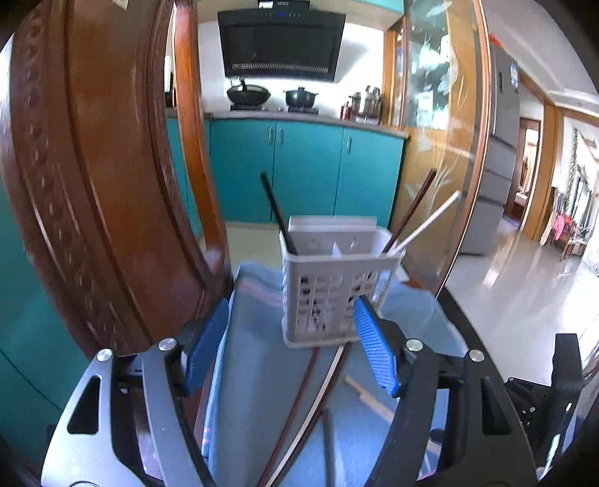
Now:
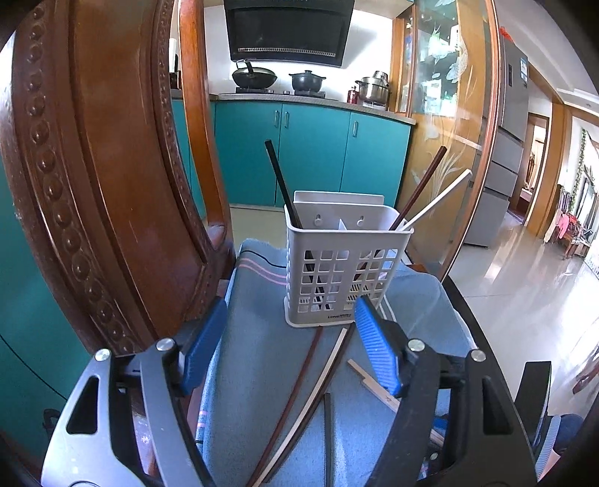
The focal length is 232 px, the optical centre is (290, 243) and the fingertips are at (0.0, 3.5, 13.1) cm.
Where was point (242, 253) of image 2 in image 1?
[239, 276]
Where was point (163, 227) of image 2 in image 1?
[161, 251]
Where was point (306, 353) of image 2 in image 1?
[304, 371]
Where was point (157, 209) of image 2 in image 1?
[156, 235]
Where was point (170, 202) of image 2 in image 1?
[168, 226]
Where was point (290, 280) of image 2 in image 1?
[287, 303]
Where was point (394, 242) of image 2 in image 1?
[387, 265]
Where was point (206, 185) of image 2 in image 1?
[203, 210]
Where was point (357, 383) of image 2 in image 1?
[354, 398]
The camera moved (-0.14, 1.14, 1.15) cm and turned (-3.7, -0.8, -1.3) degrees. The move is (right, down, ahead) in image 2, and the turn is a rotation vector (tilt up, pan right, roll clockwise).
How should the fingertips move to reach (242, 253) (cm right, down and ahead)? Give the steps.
Match in image 1: (239, 276)
Lens distortion: small
Corrected for the turn = (239, 276) rotated by (3.7, 0.8, 1.3) degrees = (242, 260)
Disparity in y = 260 - 253 = 7 px, too small to triangulate
Estimated depth ≈ 38.3 cm
Right of the camera ≈ -8.1 cm
Down from the camera ≈ 1.7 cm
From the fingertips = (right, down, depth) - fingertips = (-8.1, 1.7, 38.3) - (0.0, 3.5, 13.1) = (-8.1, -1.8, 25.2) cm
Between the fingers? no
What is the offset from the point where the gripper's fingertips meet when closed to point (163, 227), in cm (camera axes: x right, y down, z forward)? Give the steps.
Match in image 1: (161, 251)
Lens distortion: too large to triangulate
Estimated depth ≈ 18.7 cm
Right of the camera ≈ -11.5 cm
Down from the camera ≈ -1.4 cm
From the fingertips = (right, down, depth) - fingertips = (-11.5, -1.4, 18.7) - (0.0, 3.5, 13.1) = (-11.5, -4.9, 5.6) cm
Between the fingers? no
